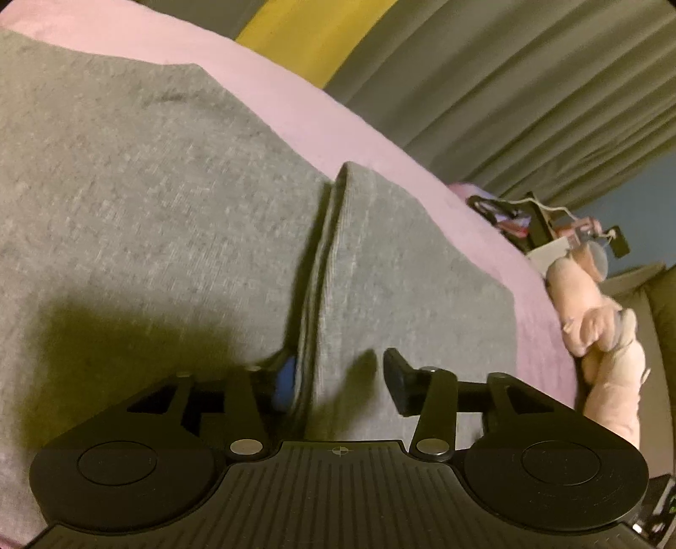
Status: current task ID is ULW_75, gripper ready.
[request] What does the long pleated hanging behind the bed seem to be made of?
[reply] Fabric
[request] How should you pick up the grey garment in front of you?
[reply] Pinch a raised fold of the cloth between your fingers and lift it slowly.
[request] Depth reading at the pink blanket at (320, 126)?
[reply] 11.6 in.
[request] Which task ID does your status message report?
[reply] ULW_75
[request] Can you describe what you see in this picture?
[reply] A black gripper is over a grey garment spread on a pink surface, with hanging drapes behind and plush toys and small items off to the right.
